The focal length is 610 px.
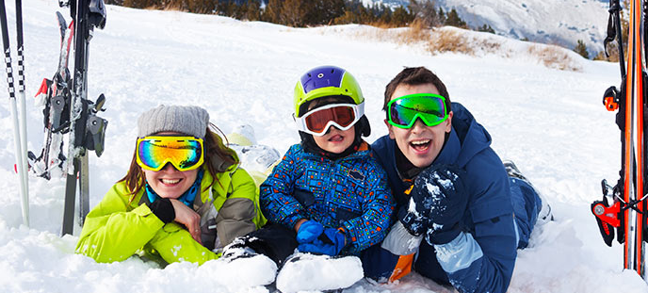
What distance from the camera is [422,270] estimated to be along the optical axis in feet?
9.85

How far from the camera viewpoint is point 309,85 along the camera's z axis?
115 inches

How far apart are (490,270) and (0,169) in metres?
2.68

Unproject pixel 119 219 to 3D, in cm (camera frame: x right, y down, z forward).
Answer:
(-84, 30, 266)

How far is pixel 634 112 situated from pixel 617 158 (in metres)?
3.38

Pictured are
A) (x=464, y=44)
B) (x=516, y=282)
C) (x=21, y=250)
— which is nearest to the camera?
(x=21, y=250)

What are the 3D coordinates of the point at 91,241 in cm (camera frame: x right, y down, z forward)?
(-93, 38, 264)

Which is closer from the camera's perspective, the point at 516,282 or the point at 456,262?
the point at 456,262

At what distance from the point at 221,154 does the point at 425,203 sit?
3.59ft

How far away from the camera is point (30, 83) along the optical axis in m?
6.77

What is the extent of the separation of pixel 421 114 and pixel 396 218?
1.92 ft

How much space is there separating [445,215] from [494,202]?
0.36m

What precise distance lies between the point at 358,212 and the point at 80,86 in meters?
1.44

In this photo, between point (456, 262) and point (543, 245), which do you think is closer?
point (456, 262)

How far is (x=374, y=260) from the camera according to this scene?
9.33 ft

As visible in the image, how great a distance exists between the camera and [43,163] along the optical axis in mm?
3193

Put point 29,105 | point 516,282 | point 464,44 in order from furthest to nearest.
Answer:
point 464,44
point 29,105
point 516,282

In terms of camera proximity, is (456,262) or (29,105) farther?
(29,105)

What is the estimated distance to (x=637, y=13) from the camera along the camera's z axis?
263cm

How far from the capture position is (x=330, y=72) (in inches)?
117

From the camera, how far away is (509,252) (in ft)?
8.60

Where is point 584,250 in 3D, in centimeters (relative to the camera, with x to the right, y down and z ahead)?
(150, 60, 341)

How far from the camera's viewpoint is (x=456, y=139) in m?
2.71
